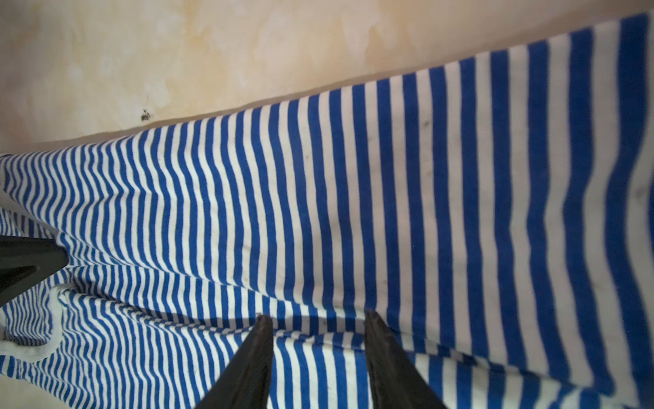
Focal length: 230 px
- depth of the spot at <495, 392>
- ~0.085 meters
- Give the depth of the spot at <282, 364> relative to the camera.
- ~0.114 meters
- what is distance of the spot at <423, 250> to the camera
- ~0.092 meters
